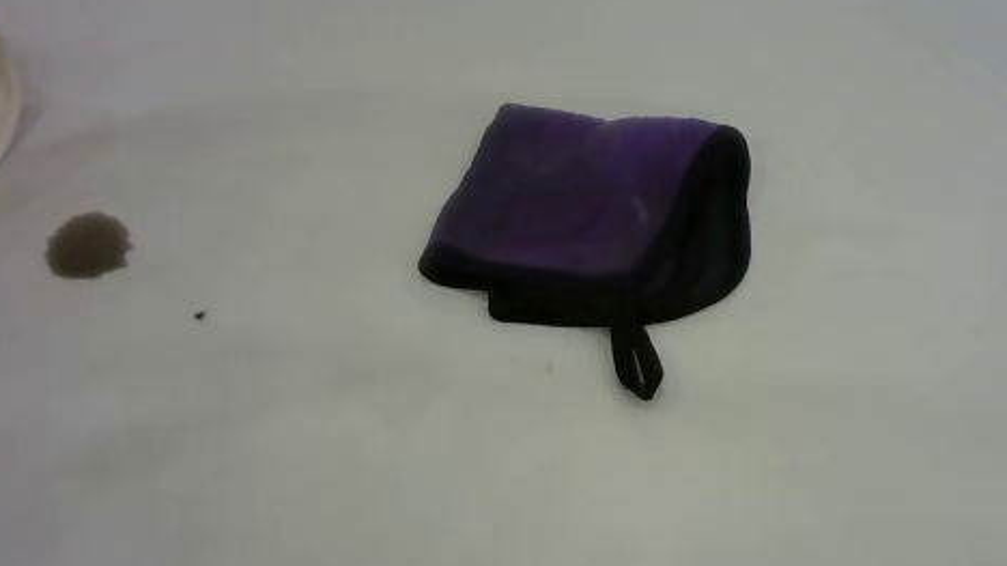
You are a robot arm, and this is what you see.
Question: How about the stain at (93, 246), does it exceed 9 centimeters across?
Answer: no

